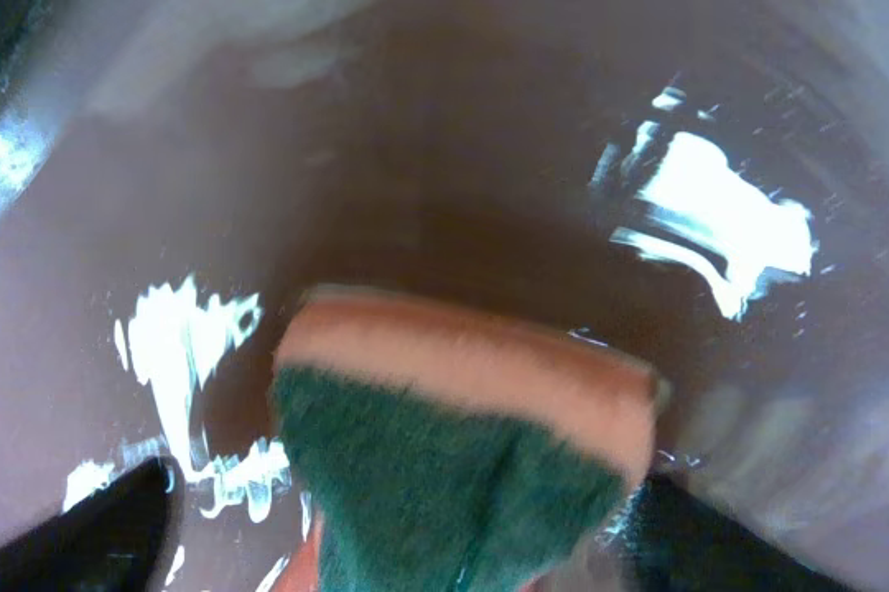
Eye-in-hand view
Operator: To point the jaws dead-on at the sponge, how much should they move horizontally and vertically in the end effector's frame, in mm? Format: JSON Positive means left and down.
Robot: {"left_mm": -11, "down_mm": -24}
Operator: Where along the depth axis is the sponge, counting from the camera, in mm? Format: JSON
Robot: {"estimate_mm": 74}
